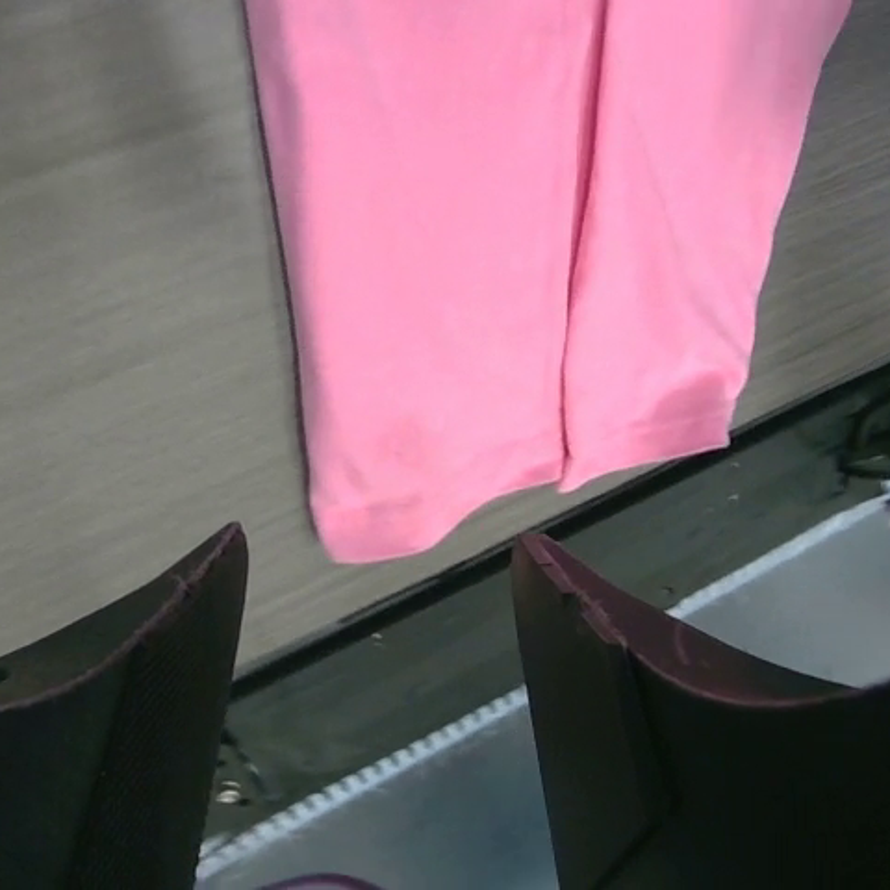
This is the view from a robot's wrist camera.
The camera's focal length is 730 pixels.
### how far r the fingers from the pink cloth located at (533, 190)
Use millimeters.
176 mm.

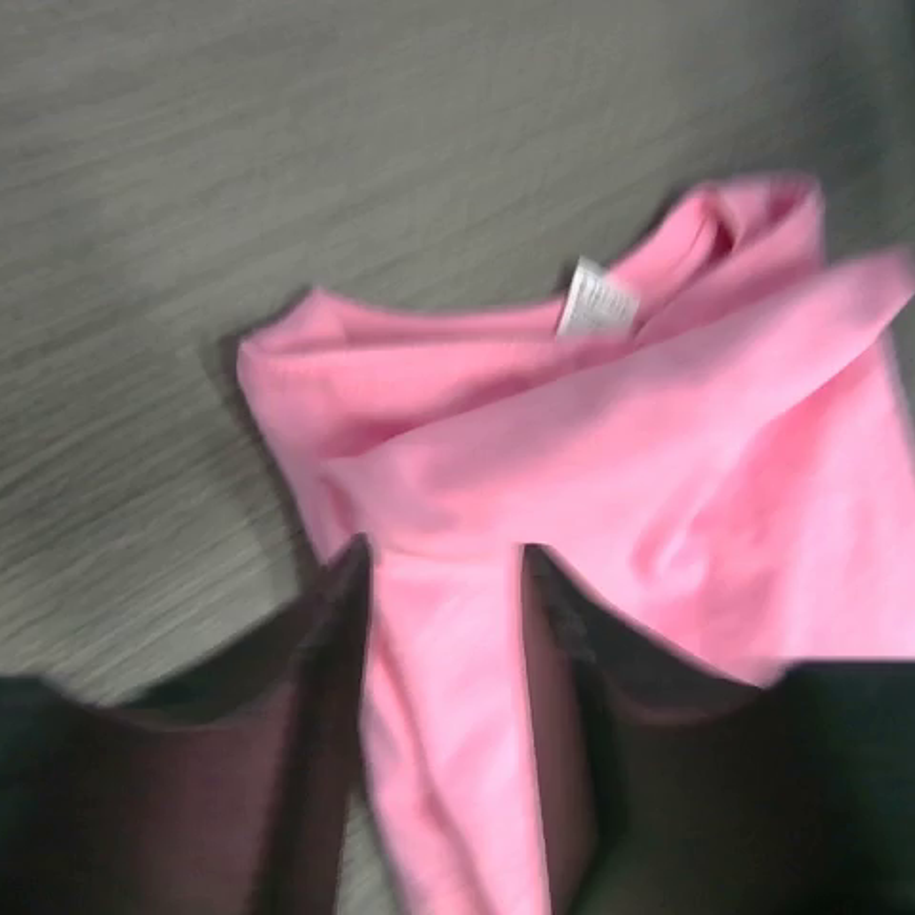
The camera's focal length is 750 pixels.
### how far r the fingers from the pink cloth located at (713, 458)
Use millimeters.
132 mm.

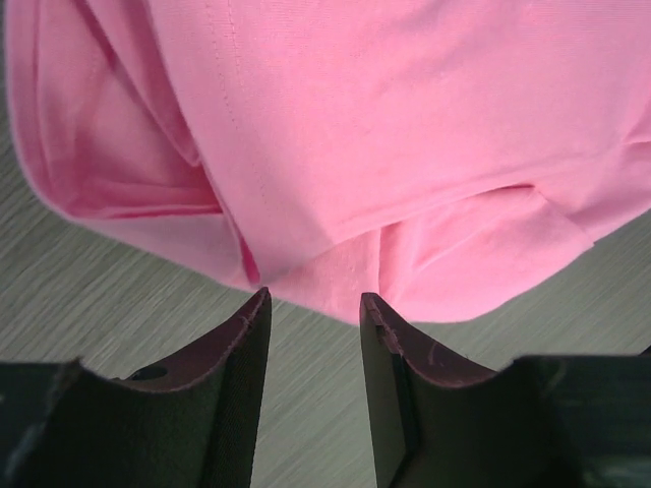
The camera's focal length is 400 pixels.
### how far r the fingers from the pink cloth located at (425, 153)
Use millimeters.
73 mm.

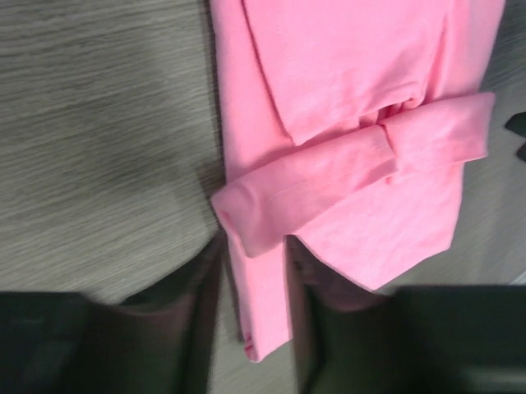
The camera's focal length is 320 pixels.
### how far r the fingers from the pink cloth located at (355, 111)
Use millimeters.
106 mm.

